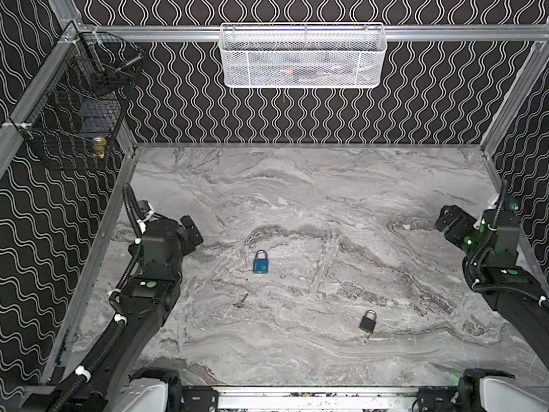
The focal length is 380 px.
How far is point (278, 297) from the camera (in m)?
0.911
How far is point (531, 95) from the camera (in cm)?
105.0
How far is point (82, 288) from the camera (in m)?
0.974
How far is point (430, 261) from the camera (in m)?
0.967
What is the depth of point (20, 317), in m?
0.765
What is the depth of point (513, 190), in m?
1.130
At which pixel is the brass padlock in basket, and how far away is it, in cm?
(99, 142), 82.5 cm
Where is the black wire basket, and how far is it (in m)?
(85, 90), 1.012 m
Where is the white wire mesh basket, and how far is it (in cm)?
(349, 60), 95.9 cm
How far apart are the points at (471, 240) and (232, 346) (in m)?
0.555
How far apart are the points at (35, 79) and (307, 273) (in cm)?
75.3
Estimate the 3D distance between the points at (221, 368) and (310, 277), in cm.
29.0
